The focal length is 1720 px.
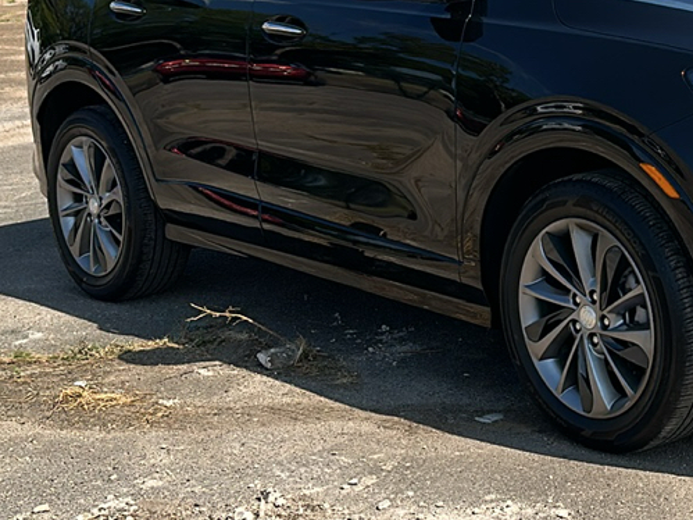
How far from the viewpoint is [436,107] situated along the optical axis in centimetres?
527

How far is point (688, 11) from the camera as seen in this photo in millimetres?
4663

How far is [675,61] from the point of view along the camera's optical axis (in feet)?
14.9

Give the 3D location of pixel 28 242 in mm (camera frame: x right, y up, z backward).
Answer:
(-1526, 95, -8617)

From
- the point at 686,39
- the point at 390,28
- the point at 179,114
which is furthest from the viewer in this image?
the point at 179,114

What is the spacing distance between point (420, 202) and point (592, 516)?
1317 mm

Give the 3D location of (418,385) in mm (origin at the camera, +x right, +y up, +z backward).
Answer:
(244, -417, -5783)

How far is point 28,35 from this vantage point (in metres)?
7.65

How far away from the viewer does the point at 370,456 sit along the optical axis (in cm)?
509

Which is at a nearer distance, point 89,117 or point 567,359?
point 567,359

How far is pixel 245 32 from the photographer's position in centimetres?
612

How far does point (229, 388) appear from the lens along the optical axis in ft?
19.4

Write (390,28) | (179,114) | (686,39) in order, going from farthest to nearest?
1. (179,114)
2. (390,28)
3. (686,39)

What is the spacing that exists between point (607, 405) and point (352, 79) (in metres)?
1.43

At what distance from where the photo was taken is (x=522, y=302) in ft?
16.7

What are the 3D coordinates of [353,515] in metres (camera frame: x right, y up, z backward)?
(0.02, -0.67, -4.63)

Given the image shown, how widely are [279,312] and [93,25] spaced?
1380 mm

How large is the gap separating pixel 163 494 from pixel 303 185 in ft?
4.62

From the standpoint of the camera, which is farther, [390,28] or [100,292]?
[100,292]

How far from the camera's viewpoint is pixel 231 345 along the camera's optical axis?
643 centimetres

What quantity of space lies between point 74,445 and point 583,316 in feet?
5.37

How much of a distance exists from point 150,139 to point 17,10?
19.2 metres

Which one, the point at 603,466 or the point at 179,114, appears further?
the point at 179,114
